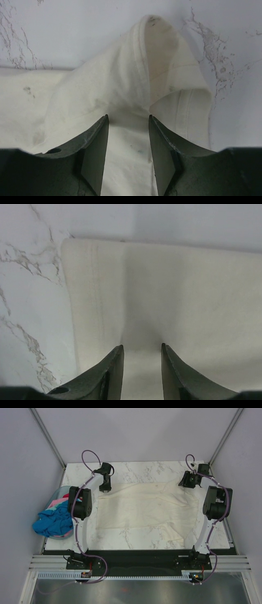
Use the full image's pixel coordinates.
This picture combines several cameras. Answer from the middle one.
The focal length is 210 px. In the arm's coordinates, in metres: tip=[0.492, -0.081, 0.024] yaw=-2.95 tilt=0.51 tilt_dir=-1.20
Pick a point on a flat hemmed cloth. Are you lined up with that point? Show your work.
Flat hemmed cloth: pixel (211, 302)
Going straight down, the gripper lands at: (142, 344)
Offset right in the picture ≈ 0.045 m
Offset up in the picture ≈ 0.034 m
Picture right, in the arm's axes = (cos(yaw), sin(yaw)) = (cos(-2.95), sin(-2.95)) = (-0.982, -0.190)
Picture up, in the arm's axes = (-sin(yaw), cos(yaw)) = (0.190, -0.982)
Move = offset right × picture right + offset up × picture up = 0.045 × (-0.982, -0.190) + 0.034 × (0.190, -0.982) = (-0.038, -0.042) m
Target = tip + move = (0.492, -0.081) + (-0.038, -0.042) = (0.454, -0.123) m
Length of the move = √((-0.038)² + (-0.042)²) = 0.057 m
Lined up (within 0.02 m)? 0.057 ≥ 0.02, so no
